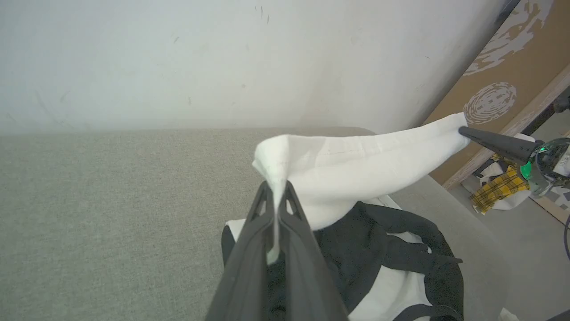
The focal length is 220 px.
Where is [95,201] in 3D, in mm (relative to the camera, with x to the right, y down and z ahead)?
(-213, 54, 242)

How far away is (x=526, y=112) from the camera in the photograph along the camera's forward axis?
747mm

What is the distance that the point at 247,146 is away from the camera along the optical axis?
0.41m

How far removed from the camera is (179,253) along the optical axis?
0.731ft

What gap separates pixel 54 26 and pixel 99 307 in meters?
0.42

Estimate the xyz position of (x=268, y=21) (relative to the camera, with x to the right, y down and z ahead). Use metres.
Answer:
(-0.032, -0.281, 0.463)

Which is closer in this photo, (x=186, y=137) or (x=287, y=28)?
(x=186, y=137)

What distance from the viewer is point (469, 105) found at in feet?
2.82

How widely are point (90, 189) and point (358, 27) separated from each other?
2.128 ft

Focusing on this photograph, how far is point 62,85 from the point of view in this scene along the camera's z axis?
1.252ft

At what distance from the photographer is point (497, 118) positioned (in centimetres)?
78.8

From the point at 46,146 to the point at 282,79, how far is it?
47.6cm

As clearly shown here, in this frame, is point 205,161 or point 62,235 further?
point 205,161

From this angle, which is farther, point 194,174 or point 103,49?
point 103,49

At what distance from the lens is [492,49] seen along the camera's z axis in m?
0.78

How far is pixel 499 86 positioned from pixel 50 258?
47.80 inches

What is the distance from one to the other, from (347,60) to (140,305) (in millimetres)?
673

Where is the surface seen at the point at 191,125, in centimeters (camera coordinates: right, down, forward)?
(-23.4, -7.3, 55.5)

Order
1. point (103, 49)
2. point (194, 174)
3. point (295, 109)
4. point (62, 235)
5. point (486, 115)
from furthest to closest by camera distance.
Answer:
point (486, 115), point (295, 109), point (103, 49), point (194, 174), point (62, 235)

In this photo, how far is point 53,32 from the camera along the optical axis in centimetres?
32.8

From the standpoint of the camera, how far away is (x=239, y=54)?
0.48 m

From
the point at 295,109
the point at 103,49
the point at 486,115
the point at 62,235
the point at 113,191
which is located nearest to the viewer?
the point at 62,235

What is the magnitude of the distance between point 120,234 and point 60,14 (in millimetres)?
362
